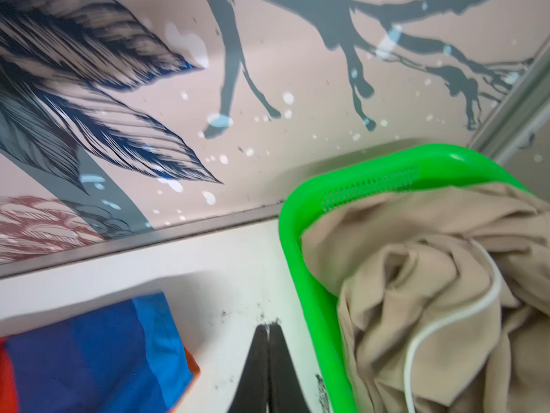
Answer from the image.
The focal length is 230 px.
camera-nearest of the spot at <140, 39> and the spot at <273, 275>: the spot at <140, 39>
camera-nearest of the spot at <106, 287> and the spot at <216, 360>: the spot at <216, 360>
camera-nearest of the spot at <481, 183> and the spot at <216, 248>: the spot at <481, 183>
